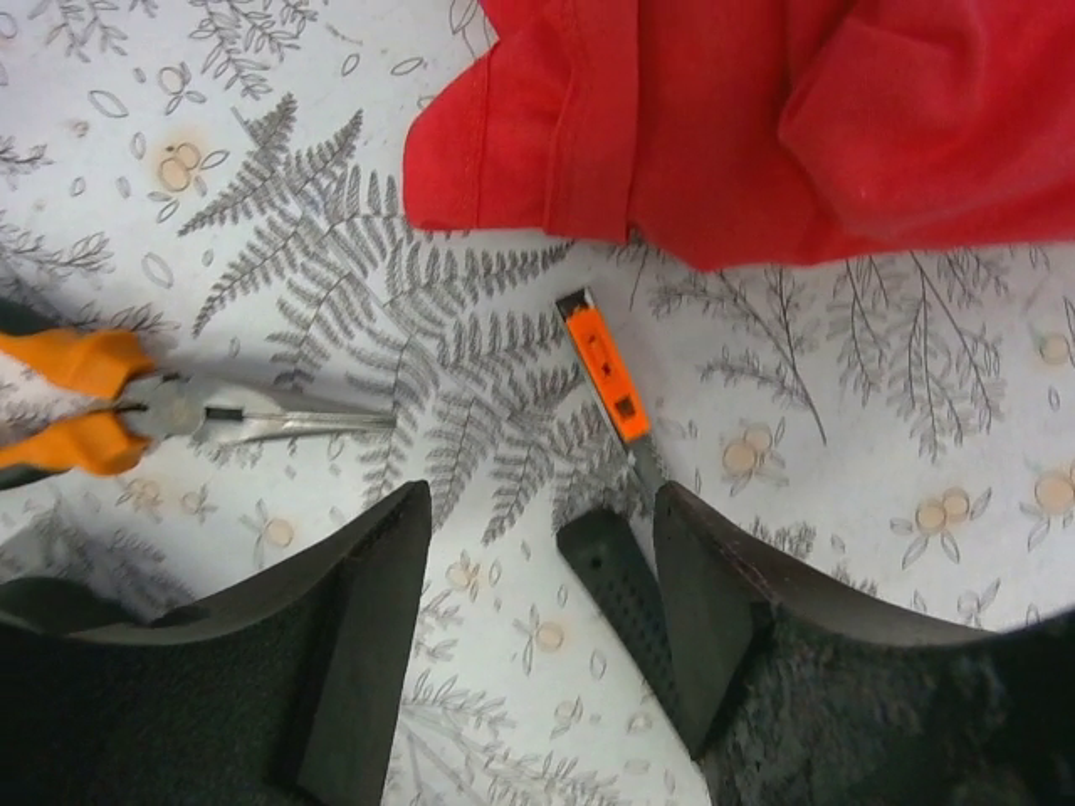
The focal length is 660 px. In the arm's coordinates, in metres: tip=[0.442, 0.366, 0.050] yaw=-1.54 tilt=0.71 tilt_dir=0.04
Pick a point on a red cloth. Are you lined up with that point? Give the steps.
Red cloth: pixel (840, 118)
Going straight down, the gripper lands at: (543, 450)
Gap right in the image ≈ 0.059 m
Gap up in the image ≈ 0.078 m
Image right, in the arm's axes = (cos(yaw), sin(yaw)) = (cos(-1.54), sin(-1.54)) = (0.031, -1.000)
Image up, in the arm's axes = (-sin(yaw), cos(yaw)) = (1.000, 0.031)
Move = gap right · image right + gap up · image up = 0.059 · (0.031, -1.000) + 0.078 · (1.000, 0.031) = (0.080, -0.057) m
New position = tip + move = (0.442, 0.366) + (0.080, -0.057) = (0.522, 0.309) m
Distance to move = √(0.080² + (-0.057)²) = 0.098 m
Lined up (within 0.02 m)? 0.098 ≥ 0.02, so no
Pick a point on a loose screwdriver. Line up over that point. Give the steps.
Loose screwdriver: pixel (605, 378)
Going straight down, the gripper lands at: (543, 450)
Gap right in the image ≈ 0.018 m
Gap up in the image ≈ 0.021 m
Image right, in the arm's axes = (cos(yaw), sin(yaw)) = (cos(-1.54), sin(-1.54)) = (0.031, -1.000)
Image up, in the arm's axes = (-sin(yaw), cos(yaw)) = (1.000, 0.031)
Move = gap right · image right + gap up · image up = 0.018 · (0.031, -1.000) + 0.021 · (1.000, 0.031) = (0.022, -0.017) m
New position = tip + move = (0.442, 0.366) + (0.022, -0.017) = (0.464, 0.349) m
Distance to move = √(0.022² + (-0.017)²) = 0.028 m
Lined up before the move (within 0.02 m)? 0.028 ≥ 0.02, so no
